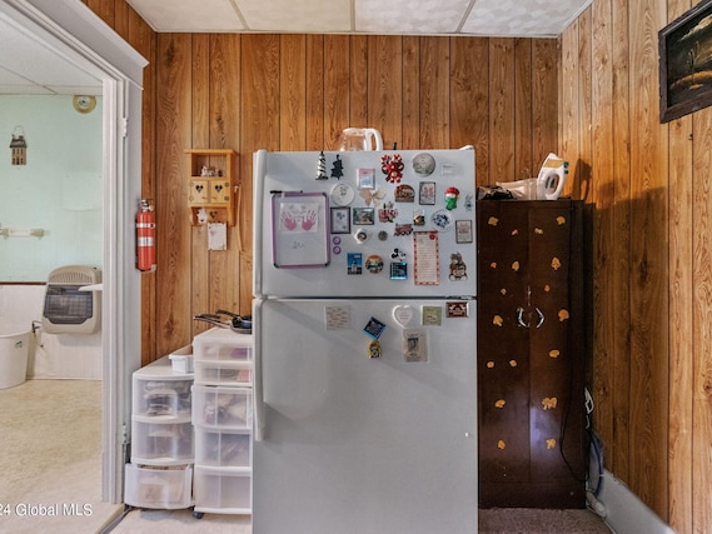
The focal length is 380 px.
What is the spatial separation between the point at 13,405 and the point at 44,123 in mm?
2286

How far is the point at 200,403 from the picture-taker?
1823 millimetres

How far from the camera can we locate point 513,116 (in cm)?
219

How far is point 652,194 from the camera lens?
151 cm

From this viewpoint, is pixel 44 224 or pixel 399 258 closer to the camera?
pixel 399 258

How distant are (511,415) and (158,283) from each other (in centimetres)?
205

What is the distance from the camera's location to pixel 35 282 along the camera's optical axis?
130 inches

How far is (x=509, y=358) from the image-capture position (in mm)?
1806

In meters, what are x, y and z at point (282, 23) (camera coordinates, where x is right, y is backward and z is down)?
(-0.41, -2.08, -1.35)

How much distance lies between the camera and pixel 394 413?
4.50 ft

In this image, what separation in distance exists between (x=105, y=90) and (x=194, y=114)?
0.43 meters

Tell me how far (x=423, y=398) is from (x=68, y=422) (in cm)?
269

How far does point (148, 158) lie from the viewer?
214cm

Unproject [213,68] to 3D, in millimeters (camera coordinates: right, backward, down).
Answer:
(-824, -2198, -1153)

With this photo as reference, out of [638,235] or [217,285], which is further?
[217,285]

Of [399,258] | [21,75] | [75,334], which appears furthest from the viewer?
[75,334]

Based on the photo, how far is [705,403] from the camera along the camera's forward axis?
1267mm

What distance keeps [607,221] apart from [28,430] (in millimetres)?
3741

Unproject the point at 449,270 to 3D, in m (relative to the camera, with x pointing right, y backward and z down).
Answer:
(0.34, -1.35, 0.01)

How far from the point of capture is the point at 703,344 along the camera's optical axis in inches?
50.3

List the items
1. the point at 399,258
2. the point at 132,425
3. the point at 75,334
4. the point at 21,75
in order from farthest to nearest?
the point at 75,334 → the point at 21,75 → the point at 132,425 → the point at 399,258

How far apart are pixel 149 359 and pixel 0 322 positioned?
2.21m

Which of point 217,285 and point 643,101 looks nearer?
point 643,101
